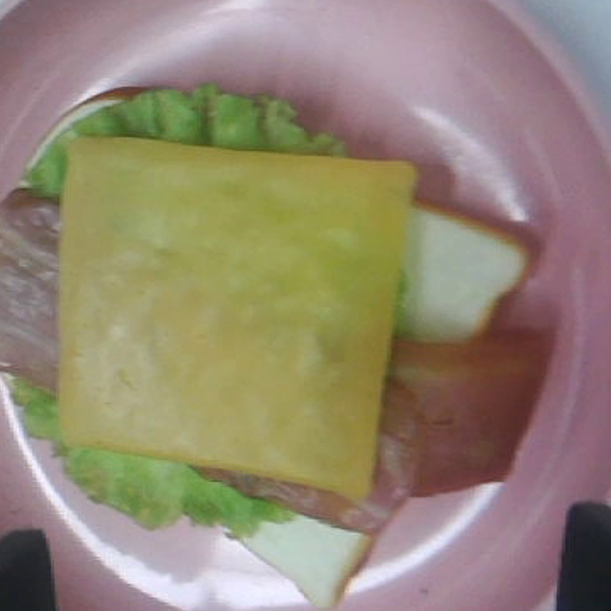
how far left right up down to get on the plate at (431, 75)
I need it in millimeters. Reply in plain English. You point straight at the plate after moving 37 millimetres to the right and 62 millimetres up.
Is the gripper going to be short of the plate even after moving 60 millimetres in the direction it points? Yes.
